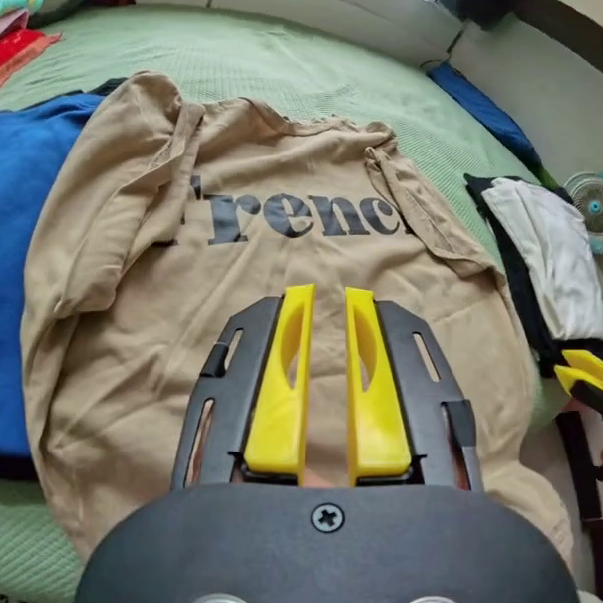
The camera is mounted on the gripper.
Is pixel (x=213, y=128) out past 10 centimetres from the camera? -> yep
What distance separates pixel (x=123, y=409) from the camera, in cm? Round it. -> 15 centimetres
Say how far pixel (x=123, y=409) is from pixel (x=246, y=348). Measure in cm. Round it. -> 12 centimetres
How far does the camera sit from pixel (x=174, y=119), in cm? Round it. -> 24 centimetres
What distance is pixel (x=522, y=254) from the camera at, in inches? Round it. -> 14 inches
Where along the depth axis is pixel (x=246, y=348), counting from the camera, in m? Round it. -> 0.09 metres
